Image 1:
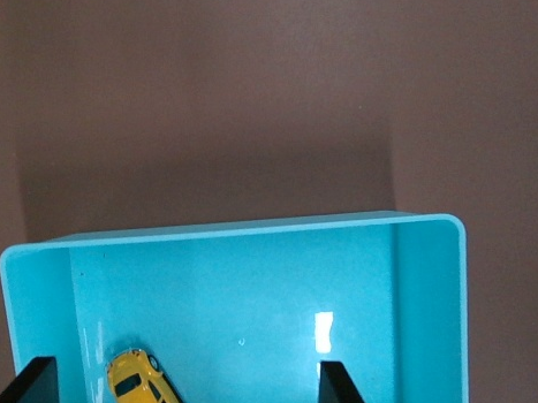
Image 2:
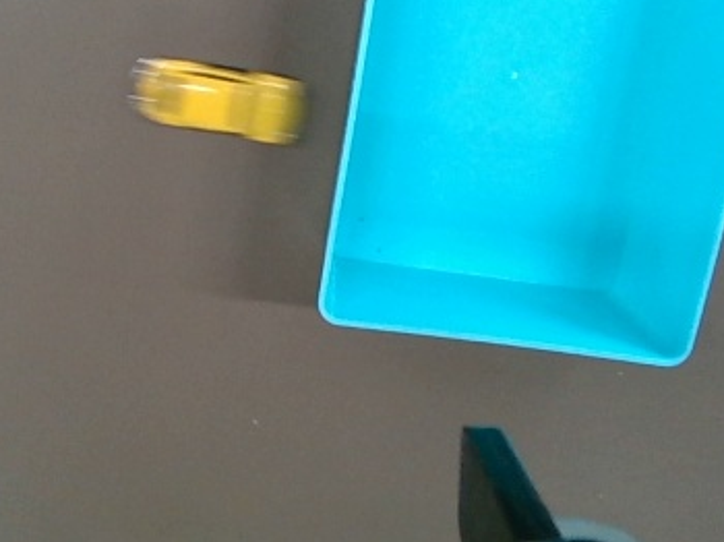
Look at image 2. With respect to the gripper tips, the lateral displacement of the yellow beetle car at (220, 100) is 3.0cm to the left.
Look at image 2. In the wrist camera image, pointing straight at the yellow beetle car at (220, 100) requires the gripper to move up.
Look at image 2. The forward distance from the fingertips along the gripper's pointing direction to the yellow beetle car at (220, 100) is 39.1cm.
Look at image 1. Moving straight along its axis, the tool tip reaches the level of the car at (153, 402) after 20.4cm.
